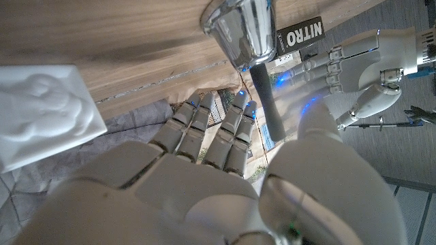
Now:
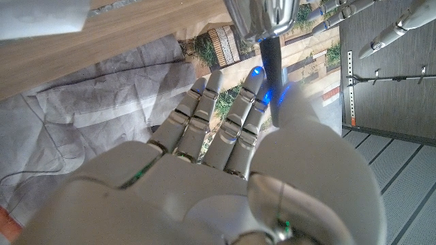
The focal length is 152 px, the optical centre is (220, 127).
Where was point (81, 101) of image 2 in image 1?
[62, 166]
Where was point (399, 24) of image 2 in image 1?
[352, 113]
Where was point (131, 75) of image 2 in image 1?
[121, 137]
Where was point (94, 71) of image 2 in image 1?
hidden
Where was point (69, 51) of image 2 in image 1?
hidden
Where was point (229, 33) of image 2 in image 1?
[216, 96]
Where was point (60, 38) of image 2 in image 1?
hidden
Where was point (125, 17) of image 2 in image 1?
[123, 99]
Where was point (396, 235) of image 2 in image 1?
out of view
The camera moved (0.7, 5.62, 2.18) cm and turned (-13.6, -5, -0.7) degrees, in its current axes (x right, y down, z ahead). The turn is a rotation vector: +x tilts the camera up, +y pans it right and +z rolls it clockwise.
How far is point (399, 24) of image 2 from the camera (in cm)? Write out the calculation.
In image 1: (352, 113)
Lens distortion: small, but non-square pixels can throw off triangulation
Depth by eye ≈ 22.6 cm
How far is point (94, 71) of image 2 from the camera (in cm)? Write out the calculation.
In image 1: hidden, so can't triangulate
Depth by eye ≈ 42.9 cm
